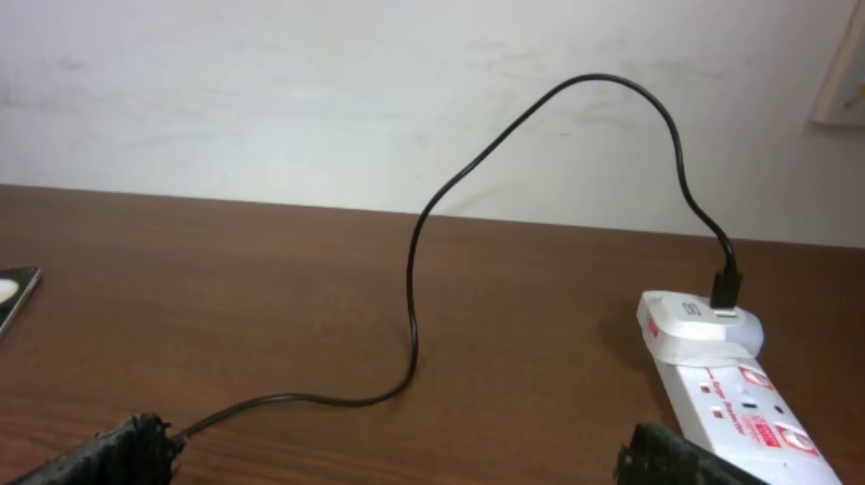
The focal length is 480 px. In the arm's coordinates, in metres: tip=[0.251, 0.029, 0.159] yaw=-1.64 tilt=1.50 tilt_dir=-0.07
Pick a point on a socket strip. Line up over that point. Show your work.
Socket strip: at (739, 401)
Spot straight below the gripper: below the picture
Gap right in the picture ≈ 0.216 m
Gap up in the picture ≈ 0.163 m
Picture right, in the arm's axes = (cos(yaw), sin(yaw)) = (cos(-1.64), sin(-1.64)) = (-0.069, -0.998)
Picture up, in the arm's axes = (-sin(yaw), cos(yaw)) = (0.998, -0.069)
Move = gap right * picture right + gap up * picture up = 0.216 * (-0.069, -0.998) + 0.163 * (0.998, -0.069) = (0.148, -0.227) m
Target = tip + move = (0.251, 0.029) + (0.148, -0.227) = (0.399, -0.198) m
Distance to move = sqrt(0.148^2 + (-0.227)^2) = 0.271 m
Lined up to begin with (within 0.02 m)? 0.271 >= 0.02, so no
